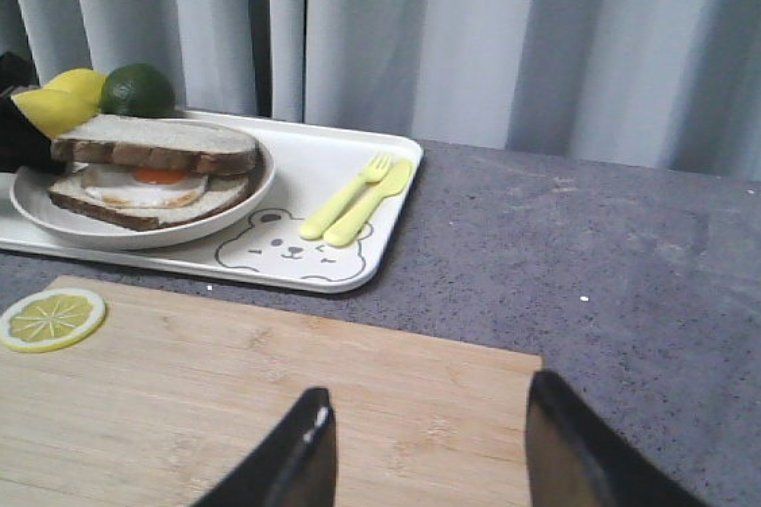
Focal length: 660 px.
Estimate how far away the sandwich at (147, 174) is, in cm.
55.8
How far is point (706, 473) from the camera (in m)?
0.362
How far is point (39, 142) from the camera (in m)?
0.529
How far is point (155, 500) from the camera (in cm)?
31.1
